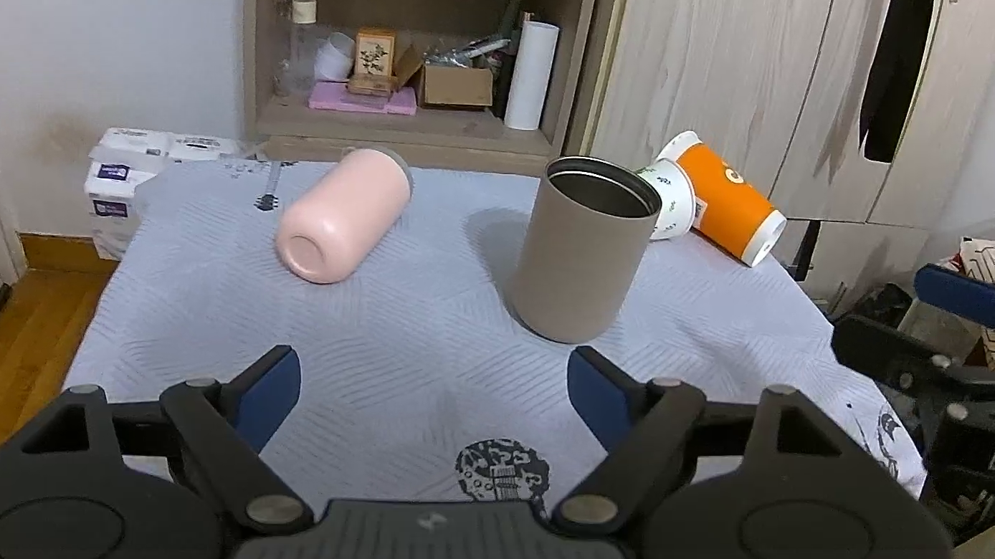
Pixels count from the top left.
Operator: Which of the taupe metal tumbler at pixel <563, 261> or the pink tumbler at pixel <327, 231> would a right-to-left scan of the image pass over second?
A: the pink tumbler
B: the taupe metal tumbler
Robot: A: the pink tumbler
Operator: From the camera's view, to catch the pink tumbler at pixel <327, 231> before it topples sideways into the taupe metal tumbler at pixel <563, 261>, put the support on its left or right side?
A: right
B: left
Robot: A: right
